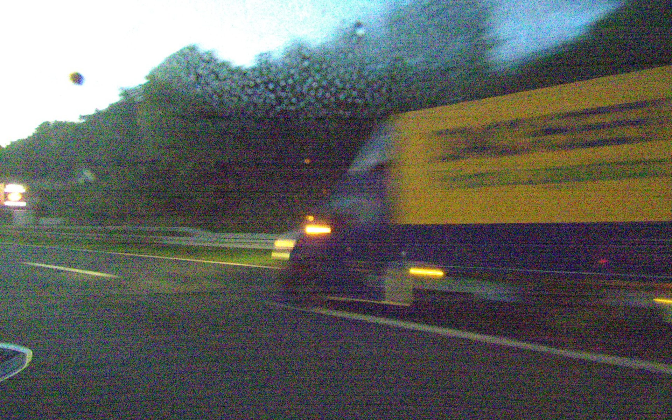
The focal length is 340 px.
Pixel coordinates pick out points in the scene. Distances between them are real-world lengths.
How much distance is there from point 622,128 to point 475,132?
1484mm

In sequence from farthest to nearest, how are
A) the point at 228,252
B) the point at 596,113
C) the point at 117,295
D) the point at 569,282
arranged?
the point at 228,252 > the point at 117,295 > the point at 569,282 > the point at 596,113

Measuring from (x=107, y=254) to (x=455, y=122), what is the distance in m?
15.9

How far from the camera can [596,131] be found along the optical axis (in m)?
3.78

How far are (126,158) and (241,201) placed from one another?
16240 mm

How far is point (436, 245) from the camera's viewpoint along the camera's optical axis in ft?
15.5

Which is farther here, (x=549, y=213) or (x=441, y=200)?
(x=441, y=200)

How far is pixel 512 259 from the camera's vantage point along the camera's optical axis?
164 inches

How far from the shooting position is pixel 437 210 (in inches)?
182

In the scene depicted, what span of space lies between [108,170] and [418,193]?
111ft

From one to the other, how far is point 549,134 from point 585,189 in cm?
72

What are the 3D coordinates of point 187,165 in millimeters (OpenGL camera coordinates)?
(-10522, 3476, -24326)

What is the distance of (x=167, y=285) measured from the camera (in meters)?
7.93

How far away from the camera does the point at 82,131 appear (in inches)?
1499

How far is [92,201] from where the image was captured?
28.4 m

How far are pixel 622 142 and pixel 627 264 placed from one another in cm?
124

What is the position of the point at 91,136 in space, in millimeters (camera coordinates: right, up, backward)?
(-25926, 8139, -36422)

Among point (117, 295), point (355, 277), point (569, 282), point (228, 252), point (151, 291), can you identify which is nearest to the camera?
point (569, 282)

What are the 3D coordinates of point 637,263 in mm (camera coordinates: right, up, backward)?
(3130, -470, -3577)

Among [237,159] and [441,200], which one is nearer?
[441,200]

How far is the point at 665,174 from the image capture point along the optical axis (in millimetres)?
3478

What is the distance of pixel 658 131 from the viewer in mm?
3495

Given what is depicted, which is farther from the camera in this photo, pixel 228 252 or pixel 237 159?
pixel 237 159
